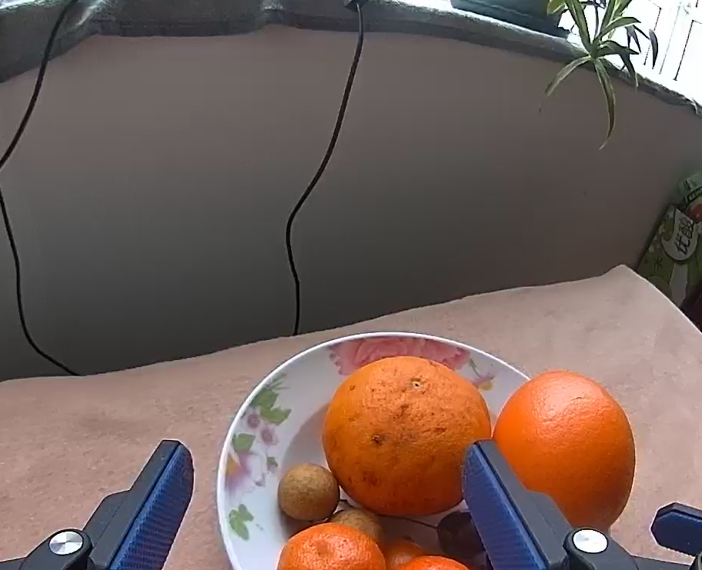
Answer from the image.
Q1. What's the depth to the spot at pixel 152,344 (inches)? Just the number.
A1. 16

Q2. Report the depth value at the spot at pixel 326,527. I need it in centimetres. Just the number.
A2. 14

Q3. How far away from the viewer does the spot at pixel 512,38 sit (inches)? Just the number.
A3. 15

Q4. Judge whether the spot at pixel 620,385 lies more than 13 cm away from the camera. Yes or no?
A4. Yes

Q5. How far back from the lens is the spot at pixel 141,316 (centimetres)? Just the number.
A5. 38

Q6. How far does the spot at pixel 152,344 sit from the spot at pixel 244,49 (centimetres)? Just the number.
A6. 27

